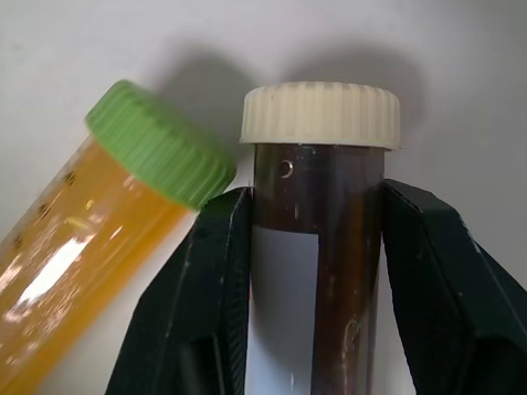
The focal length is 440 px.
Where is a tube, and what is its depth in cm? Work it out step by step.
Pixel: (320, 136)
Opposite edges: (252, 251), (379, 251)
Apparent size = 379 - 252 = 127 px
Physical size: about 2.6 cm
Distance = focal length * physical size / apparent size = 440 * 2.6 / 127 = 9.0 cm
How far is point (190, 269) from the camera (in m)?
0.067
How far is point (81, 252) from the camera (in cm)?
10.2
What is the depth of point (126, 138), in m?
0.095
